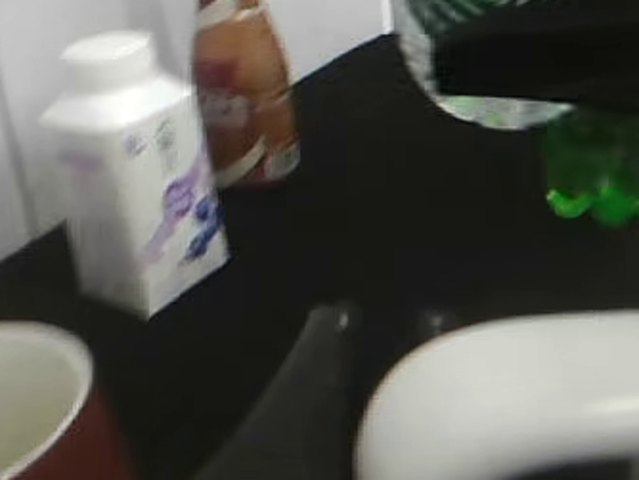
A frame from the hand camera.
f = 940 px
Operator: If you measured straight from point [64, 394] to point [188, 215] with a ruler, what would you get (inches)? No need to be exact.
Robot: 7 inches.
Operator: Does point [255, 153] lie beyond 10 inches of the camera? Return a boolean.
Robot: True
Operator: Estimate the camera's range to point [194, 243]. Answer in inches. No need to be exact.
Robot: 18 inches.
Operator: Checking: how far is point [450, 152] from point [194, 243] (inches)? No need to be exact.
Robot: 8 inches.
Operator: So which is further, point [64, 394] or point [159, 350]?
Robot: Point [159, 350].
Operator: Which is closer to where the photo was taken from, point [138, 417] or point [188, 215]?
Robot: Point [138, 417].
